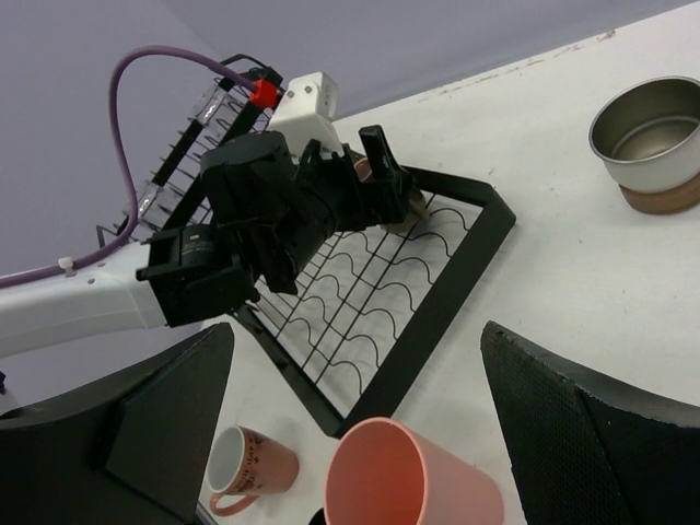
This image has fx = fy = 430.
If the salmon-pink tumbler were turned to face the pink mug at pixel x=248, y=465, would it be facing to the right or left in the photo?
left

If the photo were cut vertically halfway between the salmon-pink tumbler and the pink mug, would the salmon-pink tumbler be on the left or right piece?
right

